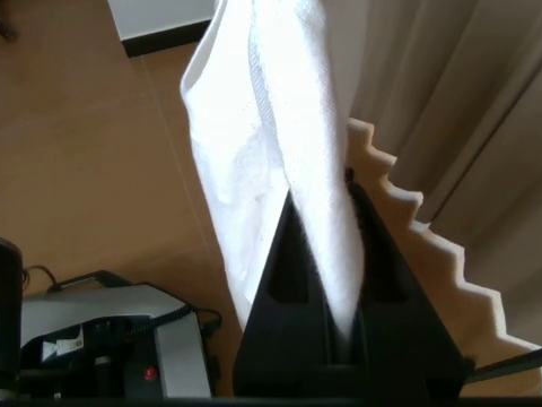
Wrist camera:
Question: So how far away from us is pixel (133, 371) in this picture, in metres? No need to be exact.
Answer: ~0.8 m

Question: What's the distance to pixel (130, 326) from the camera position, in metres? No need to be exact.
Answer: ~0.9 m

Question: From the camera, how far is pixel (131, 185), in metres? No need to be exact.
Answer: ~1.4 m

